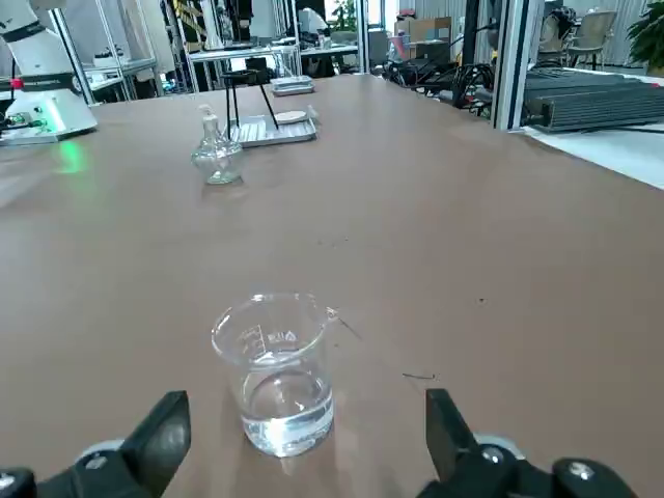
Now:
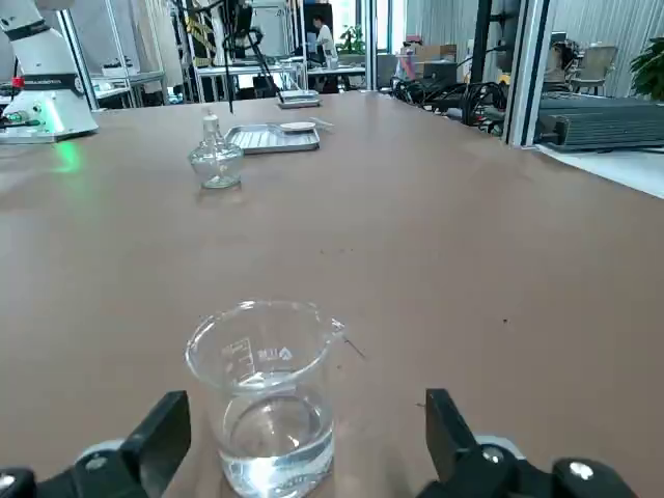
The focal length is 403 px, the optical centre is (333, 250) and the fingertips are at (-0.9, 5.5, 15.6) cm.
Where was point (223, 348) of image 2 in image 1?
[240, 333]
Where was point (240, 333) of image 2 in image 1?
[252, 321]
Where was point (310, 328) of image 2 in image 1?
[310, 315]
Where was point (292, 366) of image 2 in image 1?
[296, 346]
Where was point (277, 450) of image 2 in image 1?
[287, 413]
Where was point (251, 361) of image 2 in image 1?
[262, 343]
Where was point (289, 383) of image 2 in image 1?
[295, 359]
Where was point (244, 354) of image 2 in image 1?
[256, 337]
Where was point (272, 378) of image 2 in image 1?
[280, 356]
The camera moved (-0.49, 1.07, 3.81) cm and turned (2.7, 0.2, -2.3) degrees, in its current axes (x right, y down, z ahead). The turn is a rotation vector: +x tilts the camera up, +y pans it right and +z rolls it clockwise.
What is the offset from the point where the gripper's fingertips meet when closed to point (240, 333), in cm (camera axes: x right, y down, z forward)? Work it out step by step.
In image 1: (252, 321)
Lens distortion: small
Without the rotation = (252, 321) rotated by (-2.7, -0.2, 2.3) degrees = (247, 337)
Disparity in x = 247 − 240 = 7 px, too small to triangulate
Estimated depth ≈ 18.8 cm
Right of the camera = (x − centre x) × depth / focal length = (240 − 333) × 18.8 / 403 = -4.3 cm
Down from the camera = (y − centre y) × depth / focal length = (333 − 250) × 18.8 / 403 = 3.9 cm
From the fingertips = (right, down, depth) − fingertips = (-4.3, 3.9, 18.8) − (-0.9, 5.5, 15.6) = (-3.4, -1.6, 3.2) cm
Would the fingertips close on that exact spot? no
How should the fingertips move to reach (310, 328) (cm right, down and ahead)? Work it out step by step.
In image 1: (310, 315)
Lens distortion: small
Without the rotation = (310, 315) rotated by (-2.7, -0.2, 2.3) degrees = (305, 334)
Disparity in y = 334 − 328 = 6 px, too small to triangulate
Estimated depth ≈ 20.1 cm
Right of the camera = (x − centre x) × depth / focal length = (310 − 333) × 20.1 / 403 = -1.1 cm
Down from the camera = (y − centre y) × depth / focal length = (328 − 250) × 20.1 / 403 = 3.9 cm
From the fingertips = (right, down, depth) − fingertips = (-1.1, 3.9, 20.1) − (-0.9, 5.5, 15.6) = (-0.2, -1.6, 4.5) cm
Would the fingertips close on that exact spot? no
